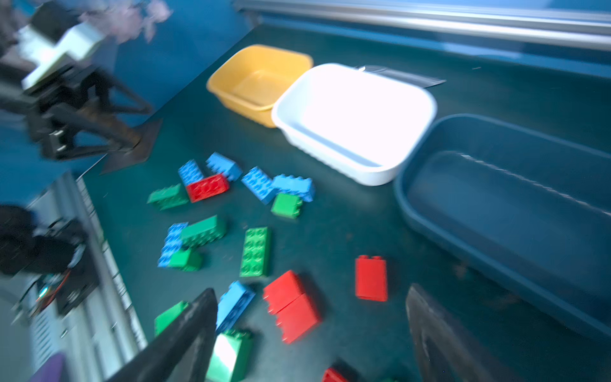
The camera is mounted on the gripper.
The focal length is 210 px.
Question: If a pointer landed on the long green lego @ [255, 256] when it was meant for the red lego @ [372, 284], which direction would correct it, right or left?
Answer: Right.

Question: Scanning sideways across the image, starting from which edge, left or right, would the blue tub @ [503, 191] turn up later?
Answer: Left.

Question: To push the long green lego @ [255, 256] closer to the red lego @ [372, 284], which way in the camera image should the gripper shove it, right or left?
Answer: Right.

